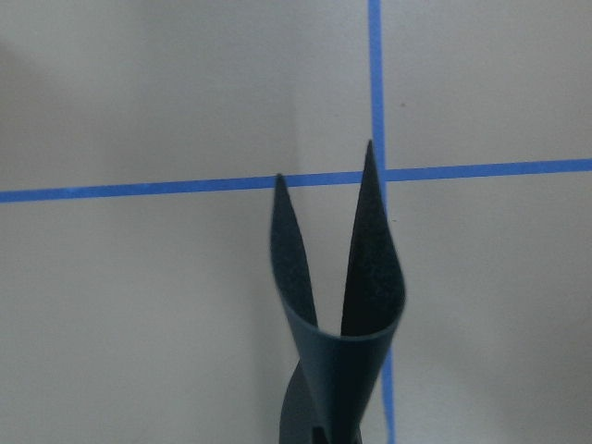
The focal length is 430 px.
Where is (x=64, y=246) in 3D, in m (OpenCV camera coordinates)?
(-0.208, 0.023, 0.383)

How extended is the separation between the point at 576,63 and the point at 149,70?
0.35m

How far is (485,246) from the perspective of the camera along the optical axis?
0.36 m

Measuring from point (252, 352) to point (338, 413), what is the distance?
0.29 m

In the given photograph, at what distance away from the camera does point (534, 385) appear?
0.37 meters

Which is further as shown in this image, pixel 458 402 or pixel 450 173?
pixel 458 402

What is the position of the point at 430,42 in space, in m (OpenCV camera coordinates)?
(0.107, -0.142, 0.339)

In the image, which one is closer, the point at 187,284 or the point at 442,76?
the point at 442,76

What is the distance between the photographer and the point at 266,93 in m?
0.35

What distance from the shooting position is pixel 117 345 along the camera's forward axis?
393mm

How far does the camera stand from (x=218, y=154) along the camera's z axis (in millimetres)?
362

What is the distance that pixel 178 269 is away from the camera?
0.38 meters

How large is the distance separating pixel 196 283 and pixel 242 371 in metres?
0.09

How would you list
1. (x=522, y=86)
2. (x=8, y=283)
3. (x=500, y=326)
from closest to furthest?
1. (x=522, y=86)
2. (x=500, y=326)
3. (x=8, y=283)

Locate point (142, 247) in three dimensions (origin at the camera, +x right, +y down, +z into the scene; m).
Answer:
(-0.137, 0.024, 0.380)

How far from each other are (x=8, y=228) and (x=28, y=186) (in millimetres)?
44

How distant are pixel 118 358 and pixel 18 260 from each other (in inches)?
5.04

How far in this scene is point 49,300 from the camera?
15.37 inches

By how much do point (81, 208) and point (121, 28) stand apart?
15.8 centimetres

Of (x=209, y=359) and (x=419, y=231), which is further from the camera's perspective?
(x=209, y=359)

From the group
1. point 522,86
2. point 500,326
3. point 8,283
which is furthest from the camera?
point 8,283

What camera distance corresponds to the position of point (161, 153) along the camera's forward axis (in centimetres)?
36.7

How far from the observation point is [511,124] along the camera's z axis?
34.3 centimetres
